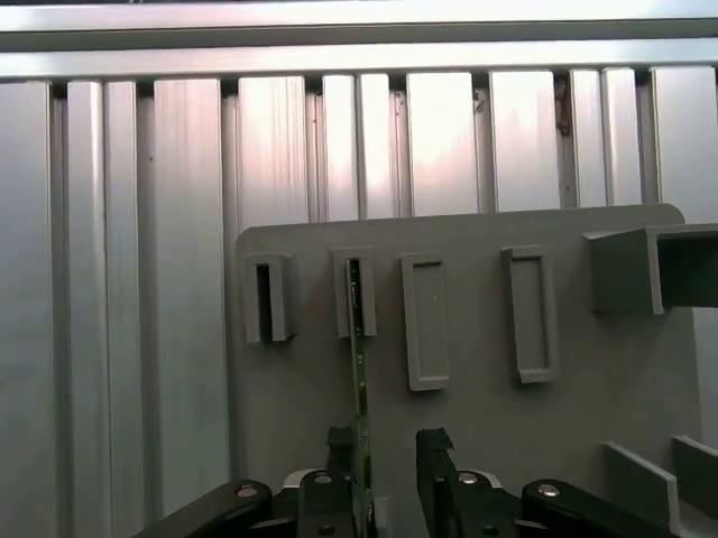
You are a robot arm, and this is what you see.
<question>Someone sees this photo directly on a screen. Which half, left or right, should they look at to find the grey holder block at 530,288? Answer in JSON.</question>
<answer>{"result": "right"}</answer>
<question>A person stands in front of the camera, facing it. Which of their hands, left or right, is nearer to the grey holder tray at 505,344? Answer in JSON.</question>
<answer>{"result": "left"}</answer>
